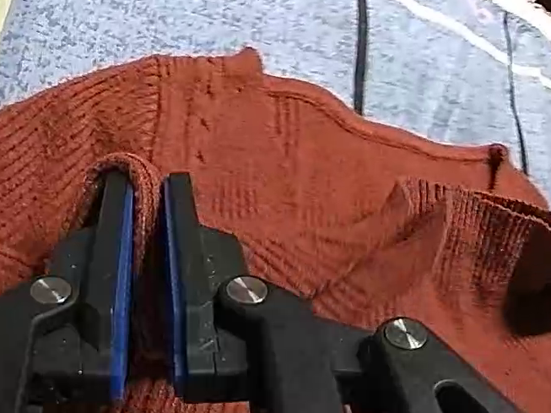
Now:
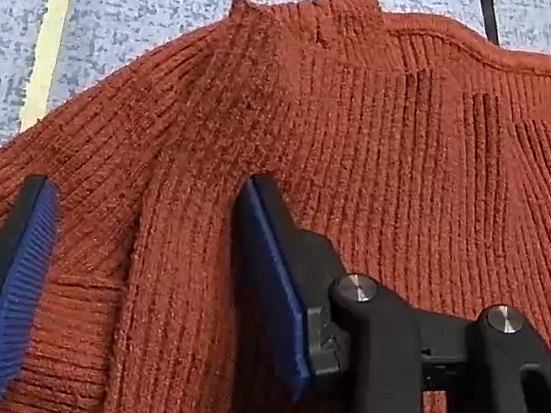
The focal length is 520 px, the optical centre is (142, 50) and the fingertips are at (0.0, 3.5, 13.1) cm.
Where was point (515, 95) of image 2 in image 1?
[370, 160]
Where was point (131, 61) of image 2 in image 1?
[52, 85]
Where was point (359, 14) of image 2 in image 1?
[244, 75]
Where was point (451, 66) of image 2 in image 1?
[316, 128]
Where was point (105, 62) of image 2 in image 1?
[28, 81]
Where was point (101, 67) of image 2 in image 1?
[25, 85]
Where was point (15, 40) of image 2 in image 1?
out of view
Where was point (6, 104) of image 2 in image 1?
out of view
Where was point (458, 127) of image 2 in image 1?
[316, 182]
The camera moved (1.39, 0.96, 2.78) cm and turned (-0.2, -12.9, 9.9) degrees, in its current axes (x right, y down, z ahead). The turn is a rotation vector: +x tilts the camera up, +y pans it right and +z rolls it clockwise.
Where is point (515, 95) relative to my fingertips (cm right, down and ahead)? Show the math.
Match in image 1: (370, 160)
Lens distortion: too large to triangulate
Depth ≈ 15.8 cm
Right of the camera ≈ 14.0 cm
Down from the camera ≈ 1.7 cm
From the fingertips = (right, down, depth) - fingertips = (14.0, 1.7, 15.8) - (0.0, 3.5, 13.1) = (14.0, -1.8, 2.7) cm
Between the fingers? no
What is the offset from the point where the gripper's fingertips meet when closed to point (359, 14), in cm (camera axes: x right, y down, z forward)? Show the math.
Match in image 1: (244, 75)
Lens distortion: too large to triangulate
Depth ≈ 15.7 cm
Right of the camera ≈ 7.0 cm
Down from the camera ≈ -1.1 cm
From the fingertips = (right, down, depth) - fingertips = (7.0, -1.1, 15.7) - (0.0, 3.5, 13.1) = (7.0, -4.6, 2.6) cm
Between the fingers? no
